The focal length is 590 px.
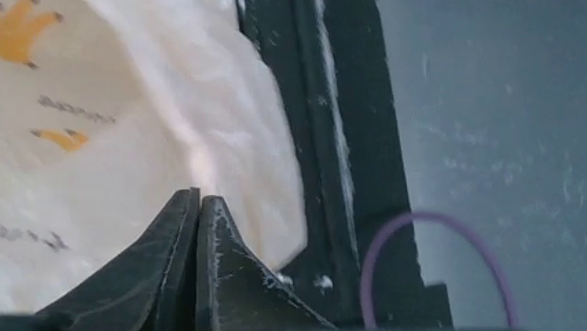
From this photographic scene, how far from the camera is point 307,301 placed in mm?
449

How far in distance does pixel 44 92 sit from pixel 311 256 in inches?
8.82

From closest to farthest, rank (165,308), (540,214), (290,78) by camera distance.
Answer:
(165,308) < (290,78) < (540,214)

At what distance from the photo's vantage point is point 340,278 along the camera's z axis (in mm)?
454

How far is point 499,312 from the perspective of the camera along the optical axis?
0.480 metres

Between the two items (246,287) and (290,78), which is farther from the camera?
(290,78)

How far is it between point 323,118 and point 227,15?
0.110 metres

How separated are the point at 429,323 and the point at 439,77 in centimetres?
18.9

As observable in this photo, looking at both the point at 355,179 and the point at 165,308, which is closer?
the point at 165,308

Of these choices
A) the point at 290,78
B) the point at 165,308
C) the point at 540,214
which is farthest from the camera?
the point at 540,214

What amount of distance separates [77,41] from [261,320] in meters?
0.325

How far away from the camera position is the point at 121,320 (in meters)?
0.073

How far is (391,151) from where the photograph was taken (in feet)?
1.535

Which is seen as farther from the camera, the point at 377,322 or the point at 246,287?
the point at 377,322

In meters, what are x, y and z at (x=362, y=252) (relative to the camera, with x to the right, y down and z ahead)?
(0.050, 0.064, 0.458)

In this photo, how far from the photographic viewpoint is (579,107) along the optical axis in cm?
50.8

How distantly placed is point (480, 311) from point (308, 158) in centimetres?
17.5

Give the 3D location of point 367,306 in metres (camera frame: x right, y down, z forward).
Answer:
(0.053, 0.104, 0.457)

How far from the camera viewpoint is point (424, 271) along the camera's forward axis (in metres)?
0.468

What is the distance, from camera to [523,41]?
1.643 feet

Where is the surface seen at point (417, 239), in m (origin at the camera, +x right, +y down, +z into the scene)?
(0.092, 0.055, 0.468)

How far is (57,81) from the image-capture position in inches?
14.04
